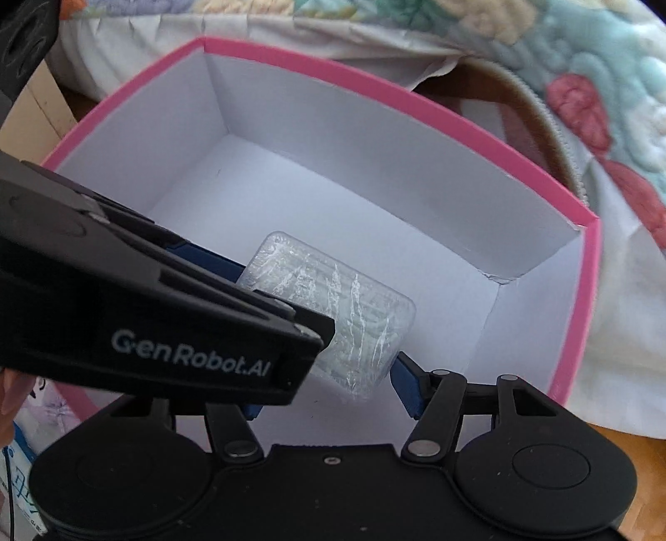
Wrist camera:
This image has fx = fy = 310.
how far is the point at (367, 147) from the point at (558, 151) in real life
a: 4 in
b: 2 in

a: 4 in

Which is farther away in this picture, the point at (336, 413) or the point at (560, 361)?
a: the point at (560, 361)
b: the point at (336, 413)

b: the point at (336, 413)

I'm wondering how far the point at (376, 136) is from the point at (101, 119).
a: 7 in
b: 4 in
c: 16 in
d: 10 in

a: 7 in

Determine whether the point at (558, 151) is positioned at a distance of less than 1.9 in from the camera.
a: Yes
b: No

b: No

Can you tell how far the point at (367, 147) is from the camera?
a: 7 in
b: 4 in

a: 7 in

